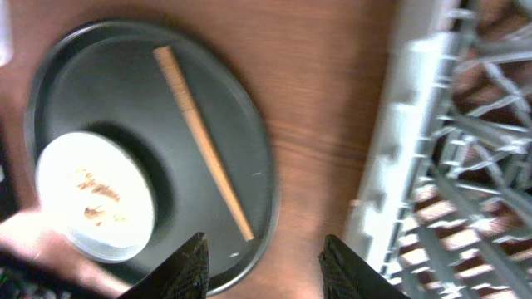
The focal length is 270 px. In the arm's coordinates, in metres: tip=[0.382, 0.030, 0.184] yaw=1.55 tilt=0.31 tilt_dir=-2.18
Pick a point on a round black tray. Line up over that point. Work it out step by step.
Round black tray: at (102, 94)
Spot straight below the gripper: (314, 136)
Offset right in the image ≈ -0.263 m
Offset up in the image ≈ 0.039 m
Image right, in the arm's axes = (cos(yaw), sin(yaw)) = (cos(1.55), sin(1.55)) = (0.021, 1.000)
Image up, in the arm's axes = (-sin(yaw), cos(yaw)) = (-1.000, 0.021)
Move = offset right × image right + offset up × image up = -0.263 × (0.021, 1.000) + 0.039 × (-1.000, 0.021) = (-0.045, -0.262) m
New position = tip + move = (0.382, 0.030) + (-0.045, -0.262) = (0.337, -0.232) m
Length of the move = √((-0.045)² + (-0.262)²) = 0.266 m
Lined up already (within 0.02 m)? 0.266 ≥ 0.02, so no
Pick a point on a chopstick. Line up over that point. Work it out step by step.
Chopstick: at (169, 66)
Spot straight below the gripper: (314, 136)
Offset right in the image ≈ -0.161 m
Offset up in the image ≈ 0.071 m
Image right, in the arm's axes = (cos(yaw), sin(yaw)) = (cos(1.55), sin(1.55)) = (0.021, 1.000)
Image up, in the arm's axes = (-sin(yaw), cos(yaw)) = (-1.000, 0.021)
Move = offset right × image right + offset up × image up = -0.161 × (0.021, 1.000) + 0.071 × (-1.000, 0.021) = (-0.074, -0.160) m
New position = tip + move = (0.382, 0.030) + (-0.074, -0.160) = (0.308, -0.130) m
Length of the move = √((-0.074)² + (-0.160)²) = 0.176 m
Lined up already (within 0.02 m)? 0.176 ≥ 0.02, so no
